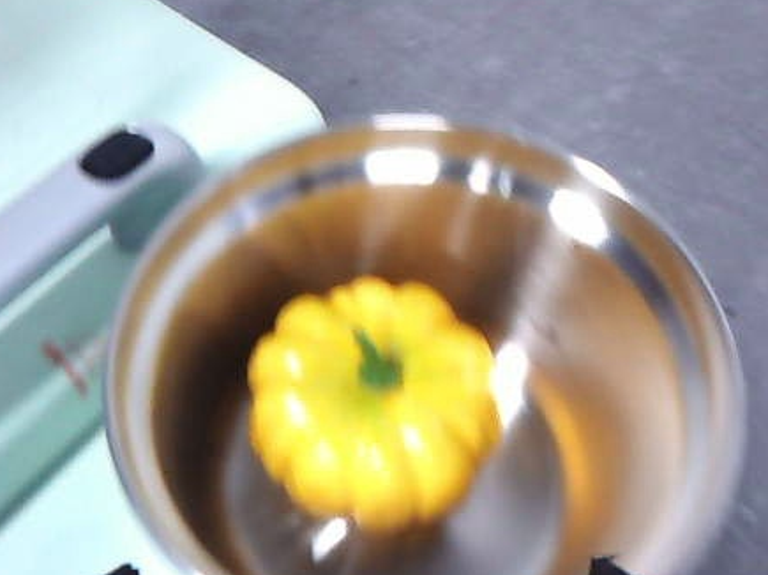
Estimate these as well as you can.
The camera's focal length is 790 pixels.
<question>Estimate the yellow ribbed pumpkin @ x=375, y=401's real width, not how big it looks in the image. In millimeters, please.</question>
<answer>74</answer>
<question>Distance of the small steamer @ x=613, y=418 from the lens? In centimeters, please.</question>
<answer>23.9</answer>
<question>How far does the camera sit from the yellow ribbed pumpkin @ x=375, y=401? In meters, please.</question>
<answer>0.230</answer>
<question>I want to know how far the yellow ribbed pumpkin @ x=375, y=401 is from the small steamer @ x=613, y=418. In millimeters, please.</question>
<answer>72</answer>
